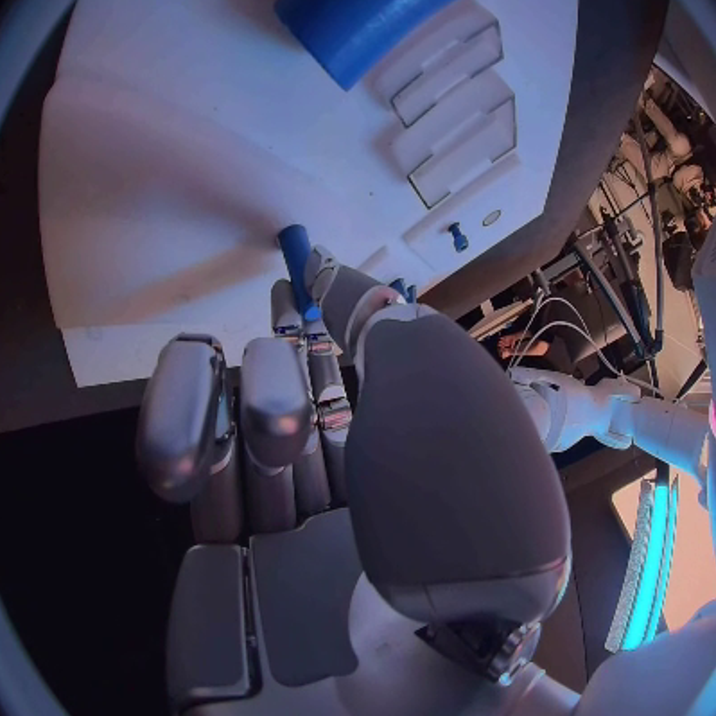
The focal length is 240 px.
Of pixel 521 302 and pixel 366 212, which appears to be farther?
pixel 521 302

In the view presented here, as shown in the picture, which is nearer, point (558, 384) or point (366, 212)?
point (366, 212)

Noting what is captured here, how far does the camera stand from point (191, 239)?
0.108m

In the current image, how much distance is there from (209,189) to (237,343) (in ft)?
0.528

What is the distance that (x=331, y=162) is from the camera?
10.9 cm

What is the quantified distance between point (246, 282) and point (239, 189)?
0.233 feet

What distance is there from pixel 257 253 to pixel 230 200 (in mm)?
43

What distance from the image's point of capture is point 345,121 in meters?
0.091

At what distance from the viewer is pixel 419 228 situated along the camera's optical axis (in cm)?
19.0

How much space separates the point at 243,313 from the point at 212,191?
0.110 m

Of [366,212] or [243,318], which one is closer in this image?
[366,212]

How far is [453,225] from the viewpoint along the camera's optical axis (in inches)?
7.69

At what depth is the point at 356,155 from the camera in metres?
0.111

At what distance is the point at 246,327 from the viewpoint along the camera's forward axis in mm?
216

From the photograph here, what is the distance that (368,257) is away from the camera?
0.205 metres

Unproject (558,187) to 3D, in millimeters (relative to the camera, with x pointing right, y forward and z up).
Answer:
(248, 208, 174)

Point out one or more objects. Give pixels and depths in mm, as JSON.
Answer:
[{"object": "board", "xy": [182, 167], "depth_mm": 75}, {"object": "small blue peg", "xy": [295, 259], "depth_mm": 120}]

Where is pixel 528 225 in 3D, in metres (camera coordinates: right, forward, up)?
(0.247, 0.279, 0.158)
